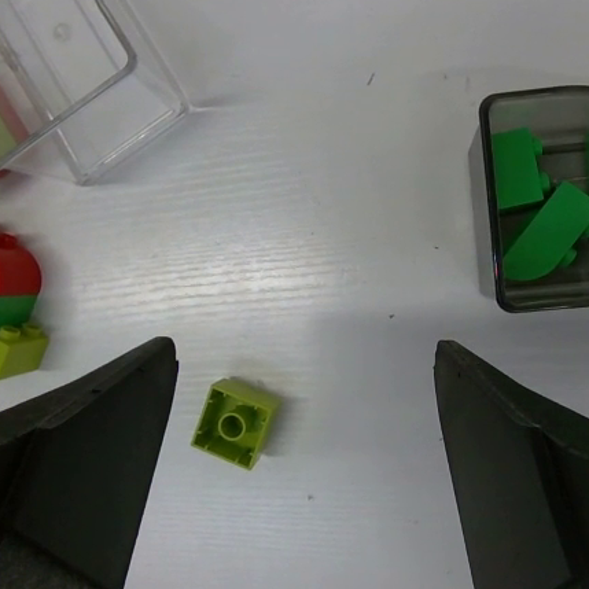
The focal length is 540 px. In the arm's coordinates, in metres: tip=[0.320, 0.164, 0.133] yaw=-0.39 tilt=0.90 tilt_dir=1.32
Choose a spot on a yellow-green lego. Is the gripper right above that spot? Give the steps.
Yellow-green lego: at (11, 352)
Where the gripper would land: (355, 325)
Error right in the picture: about -0.164 m
Error up in the picture: about -0.013 m
Picture right, in the arm's axes = (cos(yaw), sin(yaw)) = (cos(-0.39), sin(-0.39)) = (0.925, -0.380)
Picture up, in the arm's axes = (-sin(yaw), cos(yaw)) = (0.380, 0.925)
Move = error right * picture right + error up * picture up = -0.164 * (0.925, -0.380) + (-0.013) * (0.380, 0.925) = (-0.157, 0.050) m
New position = tip + move = (0.320, 0.164) + (-0.157, 0.050) = (0.163, 0.214) m
Distance to move = sqrt((-0.157)^2 + 0.050^2) = 0.165 m
Lined up (within 0.02 m)? 0.165 >= 0.02, so no
